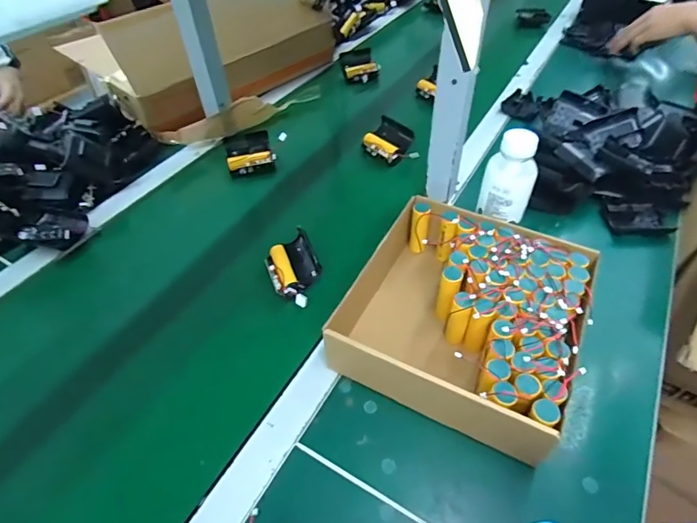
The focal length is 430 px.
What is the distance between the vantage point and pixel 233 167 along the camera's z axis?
71.9cm

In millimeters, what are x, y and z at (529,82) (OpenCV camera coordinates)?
(389, -384, 924)

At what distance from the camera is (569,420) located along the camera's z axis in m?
0.46

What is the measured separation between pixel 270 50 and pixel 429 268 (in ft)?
2.34

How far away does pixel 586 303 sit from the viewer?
0.44 meters

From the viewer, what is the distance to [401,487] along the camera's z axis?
39.7 cm

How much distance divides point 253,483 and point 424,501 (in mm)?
158

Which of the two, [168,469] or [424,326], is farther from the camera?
[168,469]

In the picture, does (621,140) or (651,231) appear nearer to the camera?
(651,231)

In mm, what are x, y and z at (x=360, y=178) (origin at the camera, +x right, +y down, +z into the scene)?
(22, -148, 768)

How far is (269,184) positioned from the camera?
2.468 feet

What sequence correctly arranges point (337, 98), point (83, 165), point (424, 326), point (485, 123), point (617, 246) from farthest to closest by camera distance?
1. point (337, 98)
2. point (485, 123)
3. point (83, 165)
4. point (617, 246)
5. point (424, 326)

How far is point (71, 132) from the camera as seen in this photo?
669mm

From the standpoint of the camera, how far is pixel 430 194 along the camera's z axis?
0.65 meters

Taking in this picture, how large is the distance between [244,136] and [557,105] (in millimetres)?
537

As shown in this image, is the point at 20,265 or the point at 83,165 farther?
the point at 83,165

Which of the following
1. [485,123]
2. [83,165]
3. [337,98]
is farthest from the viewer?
[337,98]

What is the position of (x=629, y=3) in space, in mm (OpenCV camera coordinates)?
(696, -638, 1066)

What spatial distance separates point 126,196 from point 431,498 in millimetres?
640

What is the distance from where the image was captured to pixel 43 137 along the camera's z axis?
694 millimetres

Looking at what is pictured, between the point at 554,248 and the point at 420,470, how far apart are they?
283 millimetres

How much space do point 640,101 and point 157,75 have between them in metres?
0.85

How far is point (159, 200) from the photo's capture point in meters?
0.80
